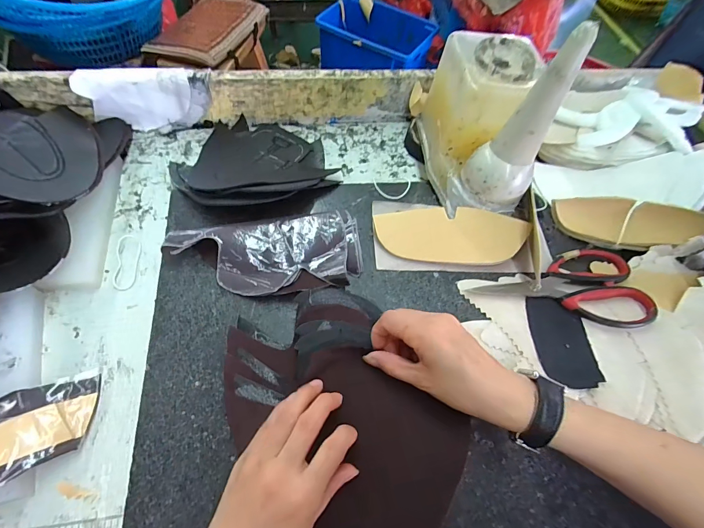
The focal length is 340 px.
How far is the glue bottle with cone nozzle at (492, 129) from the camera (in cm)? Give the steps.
Edges: (595, 23), (447, 214)
True size ≈ 27.1 cm
Apparent size = sqrt((595 - 447)^2 + (214 - 23)^2) = 242 px
Depth = focal length * true size / apparent size = 340 * 27.1 / 242 = 38.1 cm
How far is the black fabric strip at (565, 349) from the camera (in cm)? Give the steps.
Edges: (543, 297), (579, 389)
True size ≈ 10.2 cm
Apparent size = sqrt((579 - 543)^2 + (389 - 297)^2) = 99 px
Depth = focal length * true size / apparent size = 340 * 10.2 / 99 = 35.0 cm
